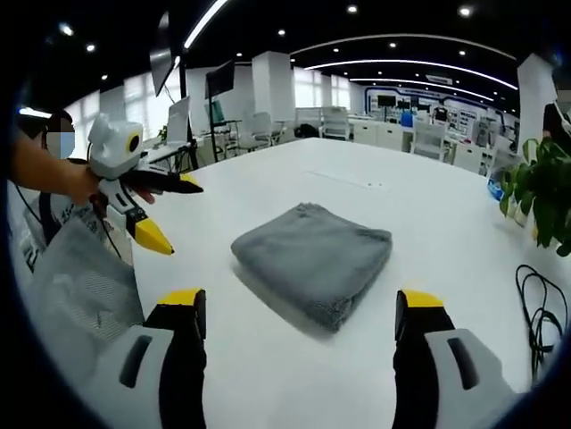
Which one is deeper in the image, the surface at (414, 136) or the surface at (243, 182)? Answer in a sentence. Depth comparison of the surface at (243, 182) and the surface at (414, 136): the farther is the surface at (414, 136).
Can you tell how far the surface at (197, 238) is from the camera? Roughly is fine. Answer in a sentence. From the viewpoint of this photo, the surface at (197, 238) is 0.3 metres away.
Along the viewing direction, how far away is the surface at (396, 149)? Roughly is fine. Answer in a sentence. The range from the camera to the surface at (396, 149) is 2.3 metres.
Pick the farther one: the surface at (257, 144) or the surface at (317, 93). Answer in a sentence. Between the surface at (257, 144) and the surface at (317, 93), the greater distance from the camera belongs to the surface at (317, 93).
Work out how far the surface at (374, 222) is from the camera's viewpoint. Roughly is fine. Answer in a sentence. Along the camera's viewing axis, the surface at (374, 222) is 0.4 metres out.
